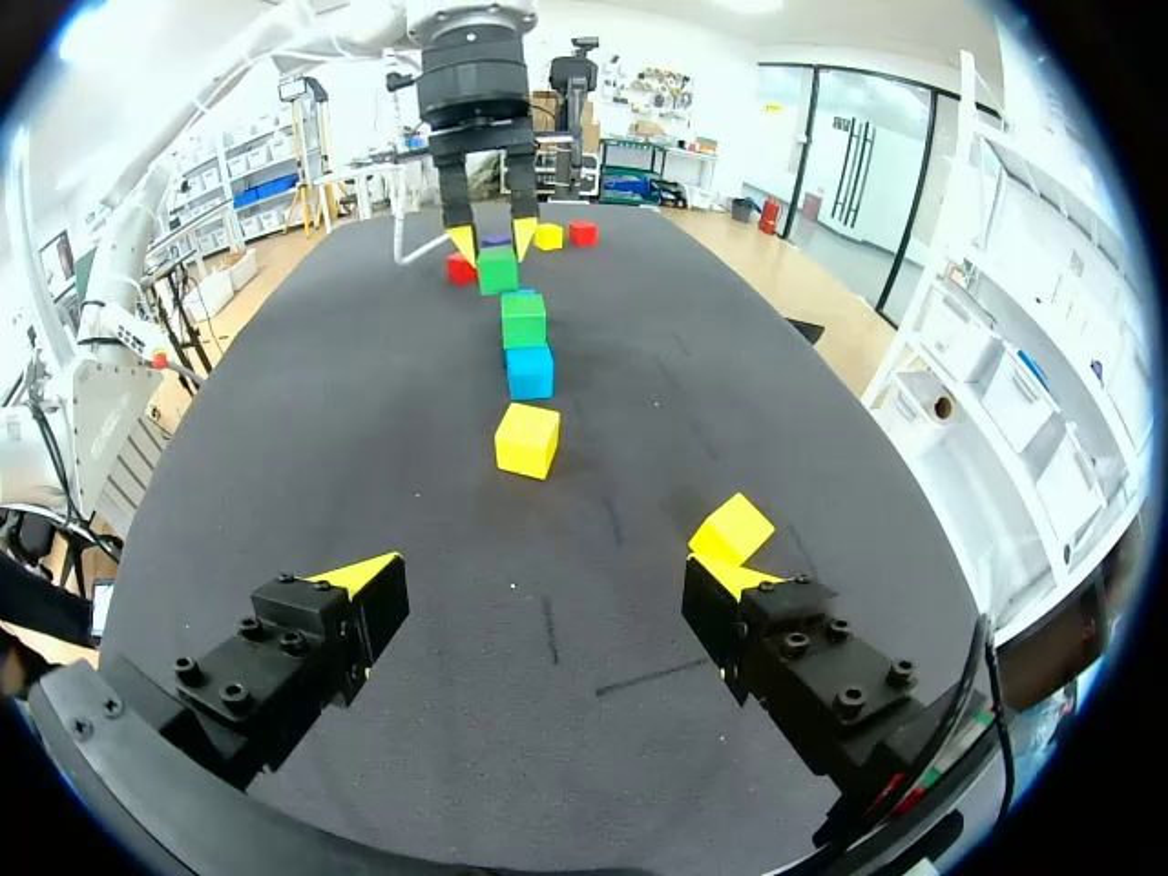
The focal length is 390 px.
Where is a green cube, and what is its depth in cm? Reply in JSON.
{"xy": [524, 314], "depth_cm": 25.4}
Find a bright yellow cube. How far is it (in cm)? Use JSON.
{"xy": [550, 236], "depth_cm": 48.8}
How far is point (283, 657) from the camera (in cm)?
4.5
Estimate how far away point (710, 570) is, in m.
0.088
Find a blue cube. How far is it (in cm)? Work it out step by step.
Pixel: (530, 364)
Opposite edges: (507, 376), (554, 371)
Size in the image = sqrt((554 - 507)**2 + (376 - 371)**2) = 47 px
Actual size ~ 3.3 cm
Depth = focal length * actual size / size in the image = 390 * 3.3 / 47 = 27.4 cm
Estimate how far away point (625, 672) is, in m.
0.152
